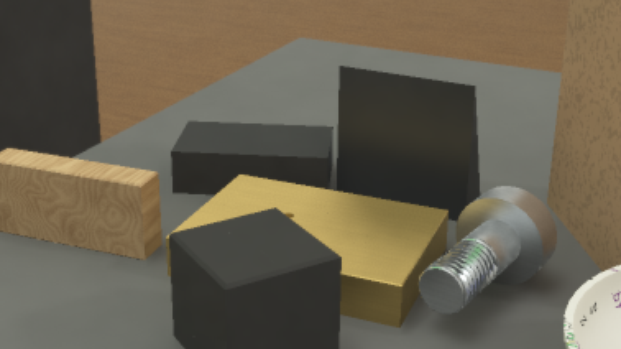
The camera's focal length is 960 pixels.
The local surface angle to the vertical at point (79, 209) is 0 degrees.
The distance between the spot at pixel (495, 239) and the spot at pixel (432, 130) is 8 cm.
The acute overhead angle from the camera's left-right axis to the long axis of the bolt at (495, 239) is 55 degrees.
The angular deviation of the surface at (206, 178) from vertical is 0 degrees.
